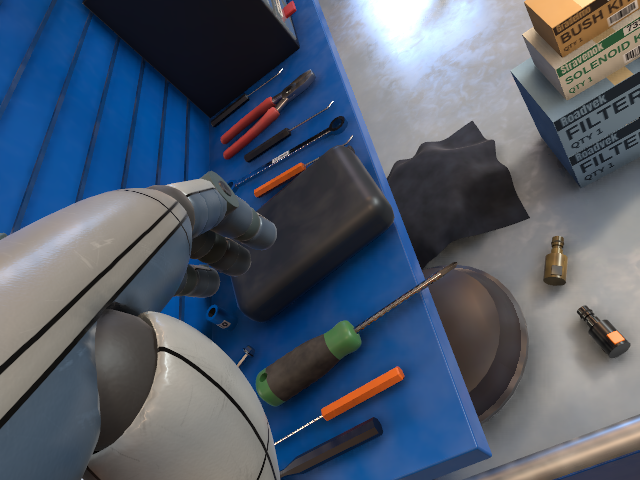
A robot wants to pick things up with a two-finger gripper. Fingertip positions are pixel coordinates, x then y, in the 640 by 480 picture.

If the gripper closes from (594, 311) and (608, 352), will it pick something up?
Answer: No

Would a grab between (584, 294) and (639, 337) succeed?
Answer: No

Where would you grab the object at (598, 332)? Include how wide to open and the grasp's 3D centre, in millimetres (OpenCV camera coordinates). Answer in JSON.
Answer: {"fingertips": [[583, 342], [617, 319]], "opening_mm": 51, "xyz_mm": [364, 119, 659]}

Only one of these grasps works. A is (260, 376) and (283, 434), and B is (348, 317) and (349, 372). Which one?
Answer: B

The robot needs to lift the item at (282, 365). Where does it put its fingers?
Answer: [[331, 324], [355, 370]]

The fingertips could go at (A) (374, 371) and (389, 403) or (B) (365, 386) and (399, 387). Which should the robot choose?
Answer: A

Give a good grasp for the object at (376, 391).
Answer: [[359, 383], [368, 409]]

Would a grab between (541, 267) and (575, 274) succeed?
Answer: Yes

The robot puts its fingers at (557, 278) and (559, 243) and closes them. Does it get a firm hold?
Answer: No

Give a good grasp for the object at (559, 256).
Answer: [[541, 262], [577, 261]]

